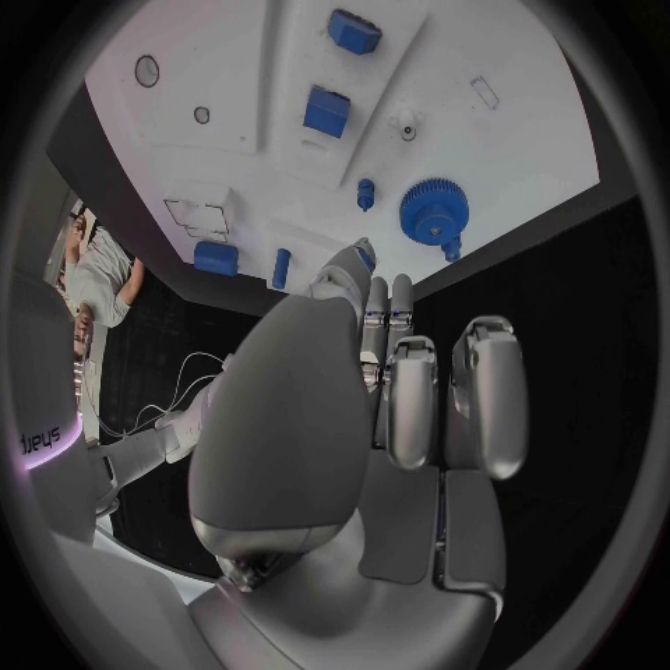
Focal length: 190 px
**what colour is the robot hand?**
grey

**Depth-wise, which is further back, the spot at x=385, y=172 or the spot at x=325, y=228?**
The spot at x=325, y=228.

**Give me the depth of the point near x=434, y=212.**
11.9 cm.

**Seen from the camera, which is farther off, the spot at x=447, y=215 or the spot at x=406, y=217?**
The spot at x=406, y=217.

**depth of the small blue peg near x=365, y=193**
12.9 cm.

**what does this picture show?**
a wide, round view from a robot's wrist of its mechanical hand near a white surface with various parts on it.

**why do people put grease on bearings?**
it cuts down friction and wear so the parts turn smoothly.

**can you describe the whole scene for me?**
a grey robotic hand with jointed fingers reaches toward a white surface holding several blue parts, including a round one with a toothed edge. part of a robot with the word sharpa on it shows at the left, with some white cables nearby. a person in a light t-shirt is in the background, appearing upside down, and the round lens edge frames the view in black.

